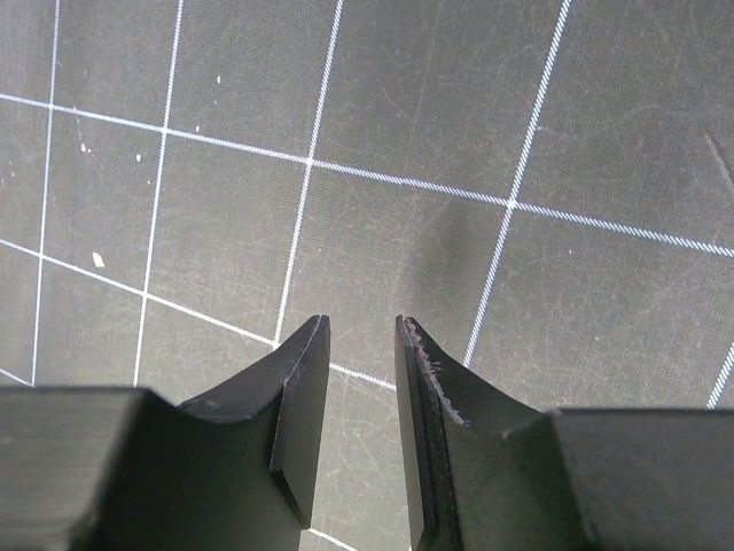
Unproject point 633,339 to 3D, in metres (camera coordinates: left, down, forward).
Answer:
(-0.119, 0.029, 0.200)

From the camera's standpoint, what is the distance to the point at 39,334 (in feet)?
1.131

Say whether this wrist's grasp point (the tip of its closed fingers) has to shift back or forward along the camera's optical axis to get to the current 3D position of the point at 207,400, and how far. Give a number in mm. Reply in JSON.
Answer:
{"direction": "back", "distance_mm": 73}

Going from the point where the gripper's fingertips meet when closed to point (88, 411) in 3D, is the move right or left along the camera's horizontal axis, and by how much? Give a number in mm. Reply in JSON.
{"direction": "left", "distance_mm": 18}

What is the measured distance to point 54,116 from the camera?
1.021 feet

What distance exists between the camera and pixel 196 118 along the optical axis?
0.883 feet

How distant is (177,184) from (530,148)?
0.683 feet

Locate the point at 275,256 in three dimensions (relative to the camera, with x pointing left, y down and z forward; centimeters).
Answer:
(5.4, -1.1, 26.1)

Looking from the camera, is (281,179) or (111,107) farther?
(111,107)

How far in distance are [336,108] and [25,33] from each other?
0.248m

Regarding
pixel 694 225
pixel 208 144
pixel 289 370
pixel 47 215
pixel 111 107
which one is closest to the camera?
pixel 289 370

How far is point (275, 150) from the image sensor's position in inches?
9.94

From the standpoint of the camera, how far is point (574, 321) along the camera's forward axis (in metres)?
0.208

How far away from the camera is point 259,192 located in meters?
0.260

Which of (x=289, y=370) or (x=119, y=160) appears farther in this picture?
(x=119, y=160)

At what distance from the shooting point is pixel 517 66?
204mm

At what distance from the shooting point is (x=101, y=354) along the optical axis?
1.060ft

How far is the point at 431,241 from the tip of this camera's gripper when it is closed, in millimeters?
92

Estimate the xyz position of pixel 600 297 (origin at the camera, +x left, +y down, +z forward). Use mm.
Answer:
(-105, 10, 203)

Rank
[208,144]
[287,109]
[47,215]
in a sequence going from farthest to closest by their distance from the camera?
[47,215] > [208,144] > [287,109]

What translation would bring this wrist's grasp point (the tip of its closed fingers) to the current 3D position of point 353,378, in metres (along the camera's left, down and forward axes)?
(0.006, 0.040, 0.104)

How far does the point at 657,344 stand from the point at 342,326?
15.3 centimetres

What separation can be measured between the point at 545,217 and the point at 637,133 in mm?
50

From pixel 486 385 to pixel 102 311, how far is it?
1.020 feet

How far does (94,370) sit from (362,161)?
25.5cm

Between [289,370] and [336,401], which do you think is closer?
[289,370]

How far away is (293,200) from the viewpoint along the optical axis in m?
0.253
